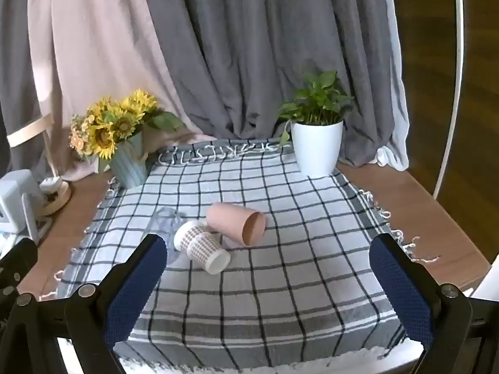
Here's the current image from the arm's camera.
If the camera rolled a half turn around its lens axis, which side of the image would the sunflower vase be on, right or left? right
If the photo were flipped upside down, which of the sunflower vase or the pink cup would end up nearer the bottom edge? the sunflower vase
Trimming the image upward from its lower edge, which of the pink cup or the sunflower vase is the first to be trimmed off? the pink cup
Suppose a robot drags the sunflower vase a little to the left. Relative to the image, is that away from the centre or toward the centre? away from the centre
